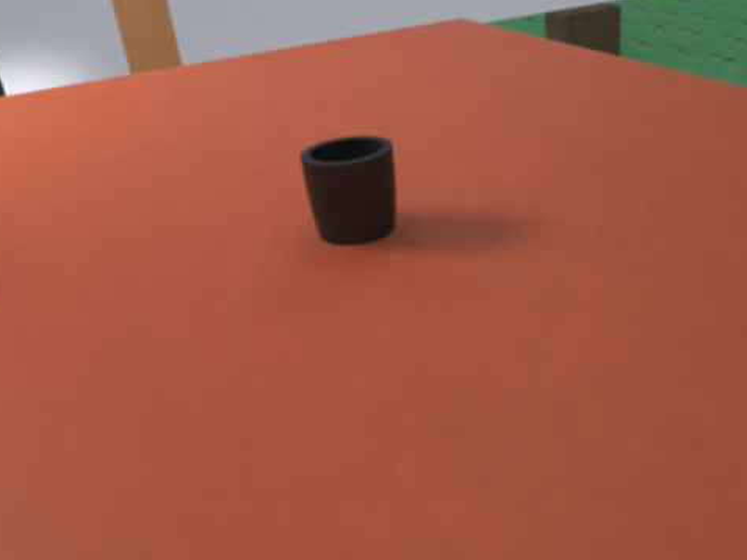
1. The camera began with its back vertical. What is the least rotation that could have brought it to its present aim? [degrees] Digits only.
27
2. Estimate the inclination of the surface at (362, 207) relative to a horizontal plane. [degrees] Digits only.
86
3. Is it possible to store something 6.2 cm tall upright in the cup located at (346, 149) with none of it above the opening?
No
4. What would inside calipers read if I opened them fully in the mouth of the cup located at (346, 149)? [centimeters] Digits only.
3.6
